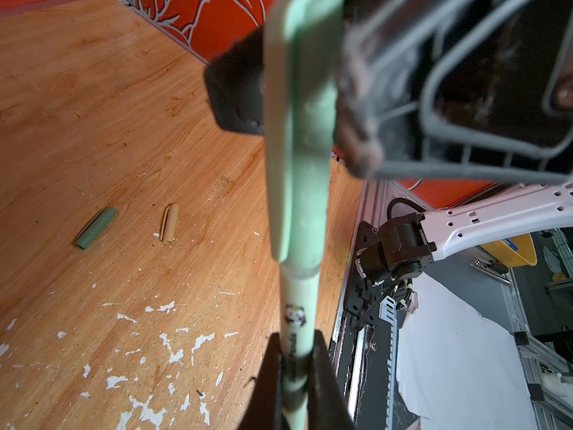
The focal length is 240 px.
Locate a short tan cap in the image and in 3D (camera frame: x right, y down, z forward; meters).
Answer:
(169, 223), at (-0.169, 0.010, 0.354)

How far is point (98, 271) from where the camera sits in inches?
11.88

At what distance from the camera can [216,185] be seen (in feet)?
1.40

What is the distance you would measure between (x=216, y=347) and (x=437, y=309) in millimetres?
466

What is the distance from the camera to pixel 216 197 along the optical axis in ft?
1.36

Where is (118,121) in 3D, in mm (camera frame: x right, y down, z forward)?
(-277, -145, 400)

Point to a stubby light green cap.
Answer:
(299, 130)

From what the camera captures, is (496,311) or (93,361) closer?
(93,361)

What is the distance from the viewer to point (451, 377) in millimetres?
459

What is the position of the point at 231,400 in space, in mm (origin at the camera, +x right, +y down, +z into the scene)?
(-66, 209, 302)

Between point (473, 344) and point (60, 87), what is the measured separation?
89.6 cm

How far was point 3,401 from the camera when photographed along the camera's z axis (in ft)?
0.76

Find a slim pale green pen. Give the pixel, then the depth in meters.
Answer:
[298, 297], 0.070 meters

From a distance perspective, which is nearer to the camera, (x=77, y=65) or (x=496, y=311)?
(x=77, y=65)

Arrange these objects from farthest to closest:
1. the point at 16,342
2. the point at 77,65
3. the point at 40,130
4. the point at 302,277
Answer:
the point at 77,65 > the point at 40,130 > the point at 16,342 > the point at 302,277

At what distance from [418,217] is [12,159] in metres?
0.57

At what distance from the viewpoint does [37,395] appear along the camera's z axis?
9.48 inches

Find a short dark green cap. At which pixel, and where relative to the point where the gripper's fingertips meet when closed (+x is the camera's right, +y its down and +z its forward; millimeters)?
[95,228], offset (-243, -32, 217)

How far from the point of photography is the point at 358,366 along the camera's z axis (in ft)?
1.29

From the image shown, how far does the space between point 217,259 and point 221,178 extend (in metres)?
0.14

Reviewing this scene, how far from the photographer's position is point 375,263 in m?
0.43
